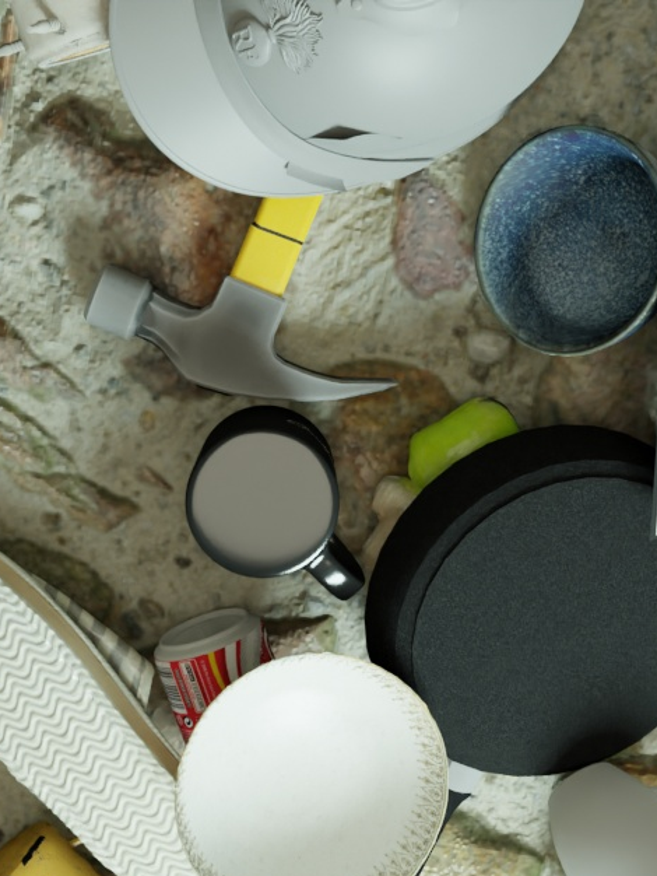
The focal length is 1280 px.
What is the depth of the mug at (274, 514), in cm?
68.7
